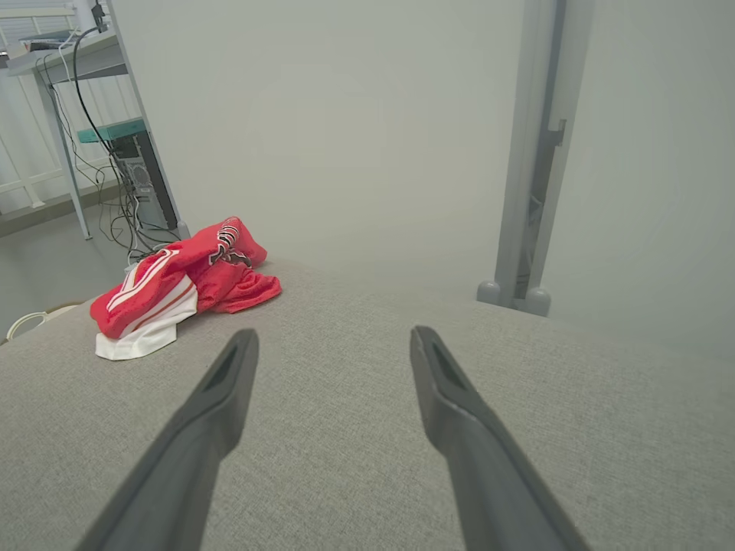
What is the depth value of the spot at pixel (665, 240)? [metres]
Roughly 0.533 m from the viewpoint.
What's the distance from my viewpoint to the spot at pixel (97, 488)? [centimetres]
The depth is 22.8 cm.
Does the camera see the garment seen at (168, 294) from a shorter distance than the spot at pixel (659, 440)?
No
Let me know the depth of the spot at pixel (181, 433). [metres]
Roughly 0.067 m from the viewpoint.
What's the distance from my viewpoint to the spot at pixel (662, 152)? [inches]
About 19.4 in.
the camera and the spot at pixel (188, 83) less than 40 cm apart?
No
